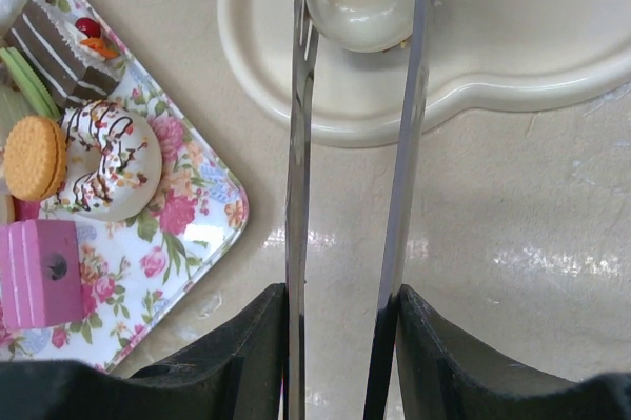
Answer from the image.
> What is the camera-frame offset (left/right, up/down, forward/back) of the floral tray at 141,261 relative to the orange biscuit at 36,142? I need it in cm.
right 4.1 / down 6.6 / forward 3.4
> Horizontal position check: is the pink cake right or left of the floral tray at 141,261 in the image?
left
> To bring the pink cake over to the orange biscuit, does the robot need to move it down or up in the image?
up
